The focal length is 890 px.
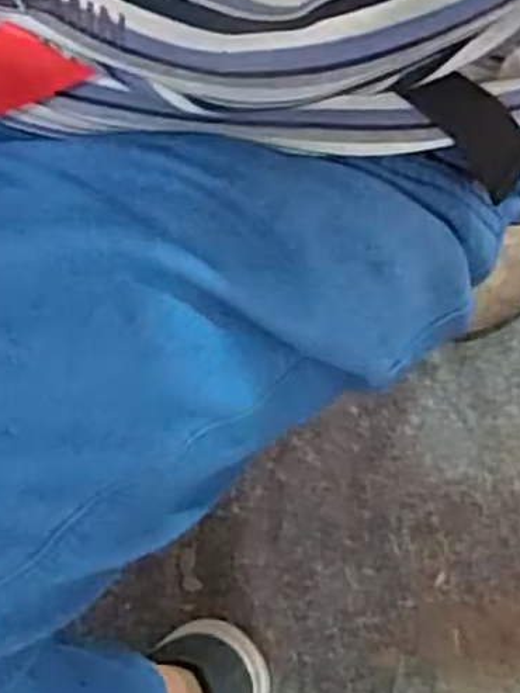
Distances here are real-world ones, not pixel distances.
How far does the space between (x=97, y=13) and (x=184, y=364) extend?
100 mm

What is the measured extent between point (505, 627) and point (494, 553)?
1.99 inches

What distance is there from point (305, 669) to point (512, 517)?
182 millimetres

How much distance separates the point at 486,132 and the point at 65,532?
20.5cm

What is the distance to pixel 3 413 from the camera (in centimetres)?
22.0

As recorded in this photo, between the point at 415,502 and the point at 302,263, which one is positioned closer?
the point at 302,263

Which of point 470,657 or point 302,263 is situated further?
point 470,657

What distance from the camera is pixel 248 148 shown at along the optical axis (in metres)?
0.294

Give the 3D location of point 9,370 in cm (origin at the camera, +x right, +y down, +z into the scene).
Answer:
(-6.4, 0.6, 22.5)

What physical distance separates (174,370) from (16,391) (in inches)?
2.16

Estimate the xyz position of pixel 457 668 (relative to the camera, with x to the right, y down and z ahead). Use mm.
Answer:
(132, 217, 597)

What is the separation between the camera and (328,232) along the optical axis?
297 millimetres

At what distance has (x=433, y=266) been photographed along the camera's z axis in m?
0.329

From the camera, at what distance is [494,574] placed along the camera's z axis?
2.044 feet

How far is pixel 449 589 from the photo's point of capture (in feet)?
2.024

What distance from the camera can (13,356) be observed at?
0.745ft

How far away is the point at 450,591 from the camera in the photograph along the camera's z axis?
61.6 cm

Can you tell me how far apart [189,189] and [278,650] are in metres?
0.404

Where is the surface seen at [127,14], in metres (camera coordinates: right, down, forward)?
(-0.034, -0.084, 0.230)

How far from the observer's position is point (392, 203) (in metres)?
0.315
